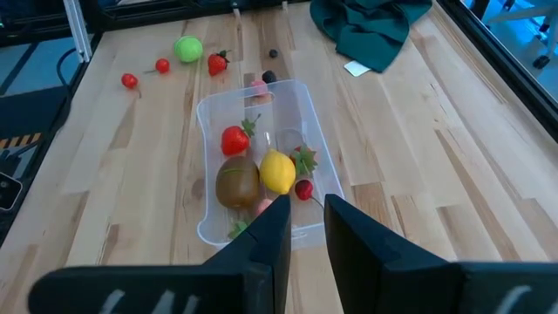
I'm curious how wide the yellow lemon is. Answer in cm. 4.5 centimeters
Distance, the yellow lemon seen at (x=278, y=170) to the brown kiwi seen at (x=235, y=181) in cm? 5.2 centimeters
